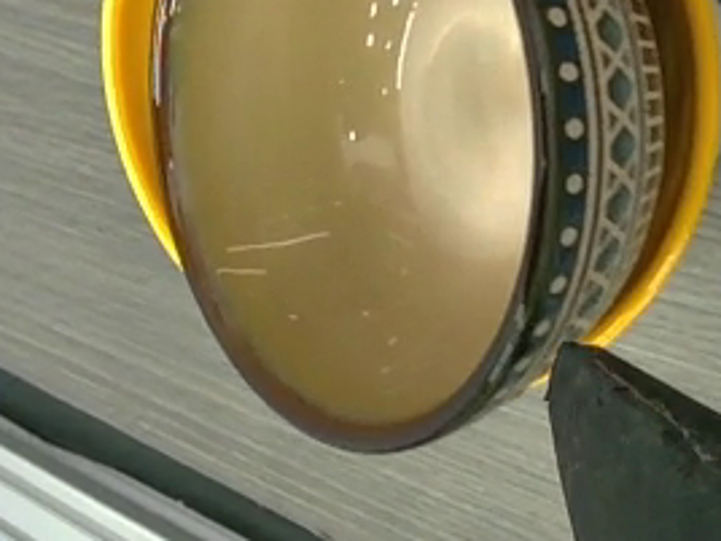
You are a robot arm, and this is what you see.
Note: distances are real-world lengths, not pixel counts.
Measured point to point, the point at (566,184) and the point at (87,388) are 293mm apart.
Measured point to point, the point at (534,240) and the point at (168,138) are 93mm apart.
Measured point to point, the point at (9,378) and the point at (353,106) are 290mm apart.
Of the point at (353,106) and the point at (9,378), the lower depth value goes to the point at (353,106).
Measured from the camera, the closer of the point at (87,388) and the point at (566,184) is the point at (566,184).
